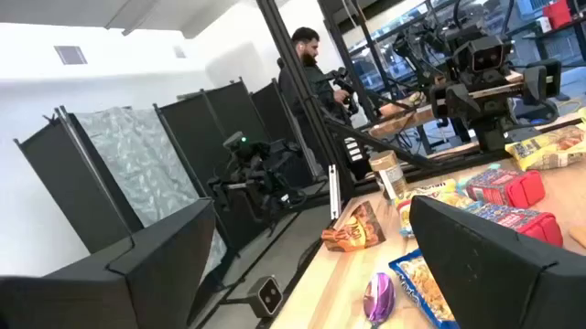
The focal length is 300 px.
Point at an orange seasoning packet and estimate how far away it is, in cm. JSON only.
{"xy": [359, 236], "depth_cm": 54.6}
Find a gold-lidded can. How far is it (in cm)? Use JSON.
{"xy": [385, 165], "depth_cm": 63.8}
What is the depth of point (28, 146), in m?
2.334
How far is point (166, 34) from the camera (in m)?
3.919
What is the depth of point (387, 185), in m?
0.648
